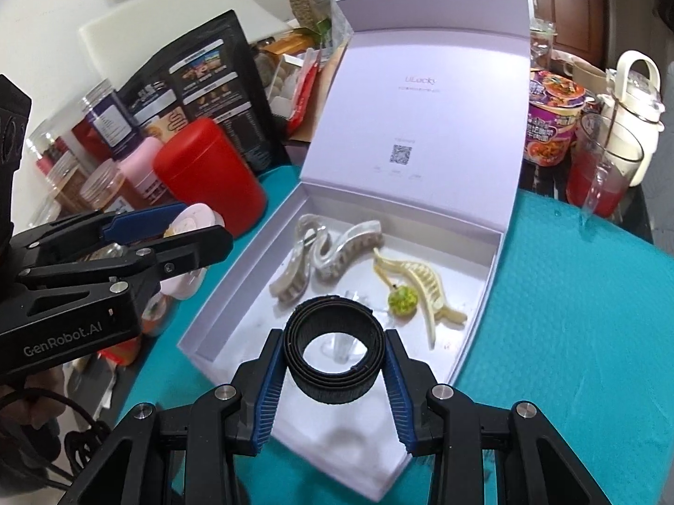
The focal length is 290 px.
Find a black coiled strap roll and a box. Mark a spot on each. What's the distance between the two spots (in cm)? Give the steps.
Black coiled strap roll: at (320, 316), depth ≈ 12.1 cm
Box: at (416, 147), depth ≈ 24.6 cm
Gap across the image ≈ 15.3 cm
Depth gap = 24.6 - 12.1 = 12.5 cm
Total distance = √(gap across the image² + depth gap²) = √(15.3² + 12.5²) = 19.8 cm
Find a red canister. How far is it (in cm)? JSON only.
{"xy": [198, 164], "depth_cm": 29.3}
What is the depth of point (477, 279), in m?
0.25
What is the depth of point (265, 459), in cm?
21.2
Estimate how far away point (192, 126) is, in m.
0.30
